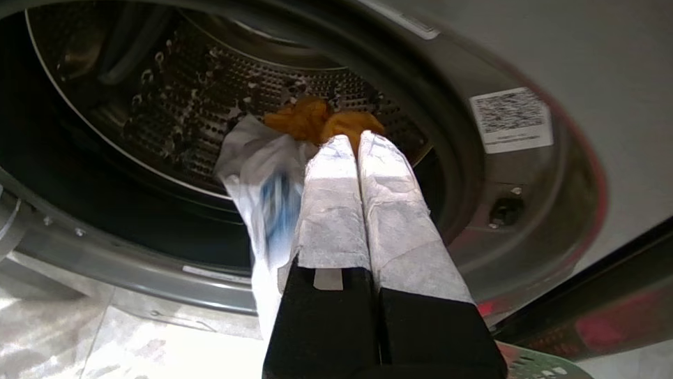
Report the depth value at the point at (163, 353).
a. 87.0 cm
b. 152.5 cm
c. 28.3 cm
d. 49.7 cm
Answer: a
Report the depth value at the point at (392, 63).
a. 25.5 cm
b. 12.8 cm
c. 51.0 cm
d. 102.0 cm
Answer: a
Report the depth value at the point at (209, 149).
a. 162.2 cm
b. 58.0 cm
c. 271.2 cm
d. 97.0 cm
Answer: b
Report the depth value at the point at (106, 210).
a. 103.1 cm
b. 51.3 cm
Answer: b
